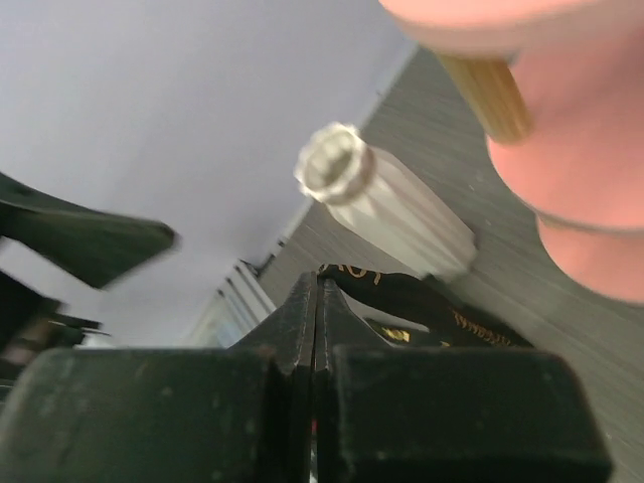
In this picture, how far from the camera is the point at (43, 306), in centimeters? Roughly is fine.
Roughly 22 centimeters.

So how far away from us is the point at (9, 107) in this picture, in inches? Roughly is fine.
Roughly 18 inches from the viewpoint.

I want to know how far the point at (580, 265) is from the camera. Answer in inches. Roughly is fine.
The depth is 14 inches.

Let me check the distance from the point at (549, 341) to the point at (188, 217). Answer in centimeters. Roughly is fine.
I'd say 54 centimeters.

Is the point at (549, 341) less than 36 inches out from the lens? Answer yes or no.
Yes.

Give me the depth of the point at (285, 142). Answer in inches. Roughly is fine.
Roughly 27 inches.

